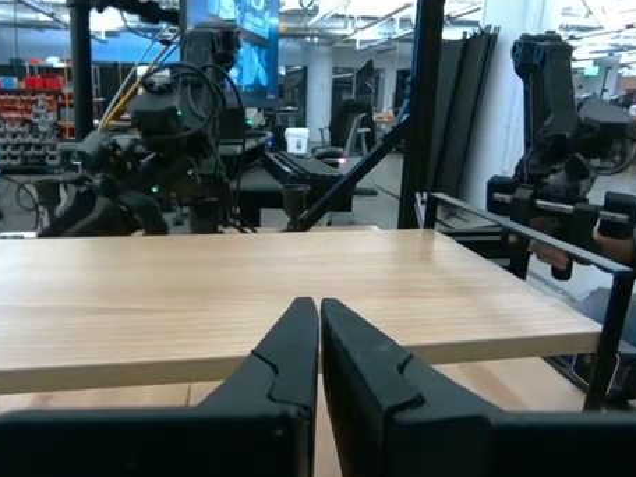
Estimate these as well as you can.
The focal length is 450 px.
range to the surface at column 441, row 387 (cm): 6.7
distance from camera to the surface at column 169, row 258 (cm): 38.8
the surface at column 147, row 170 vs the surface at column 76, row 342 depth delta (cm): 29.8
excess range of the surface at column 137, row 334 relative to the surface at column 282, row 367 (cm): 19.1
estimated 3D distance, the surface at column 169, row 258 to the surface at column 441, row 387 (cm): 35.4
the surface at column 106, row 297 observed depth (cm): 30.1
